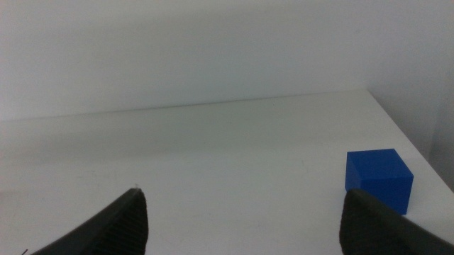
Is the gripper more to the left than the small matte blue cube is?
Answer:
yep
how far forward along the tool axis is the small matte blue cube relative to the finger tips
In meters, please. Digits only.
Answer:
0.177
